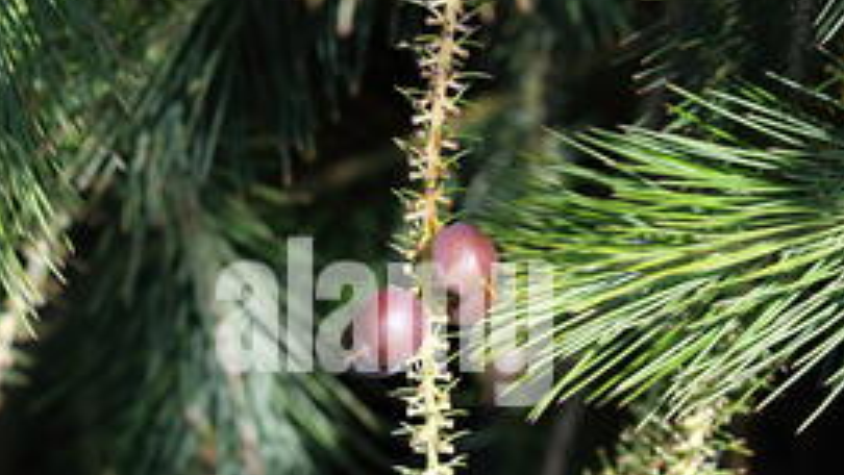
### How far does the purple-red fruit located at (x=464, y=270) lie from the point of view of this shot (cm)?
34.5

### How far away does the catkin-like inflorescence located at (x=442, y=385) sit from the point where this was shot (cm)?
34.4

### the depth at pixel (x=645, y=226) (cm)?
35.6

### Find the depth of pixel (x=729, y=17). I need it in cm.
40.1

### What is the direct line distance between pixel (x=736, y=326) and the catkin-like inflorescence located at (x=442, y=385) (cm)?
4.8

### Could you tell me how far apart pixel (x=729, y=17) and the purple-red fruit located at (x=464, y=270) really are (cm)?
8.6

### How far off is pixel (x=645, y=226) from pixel (x=604, y=339) (cm)?
1.8

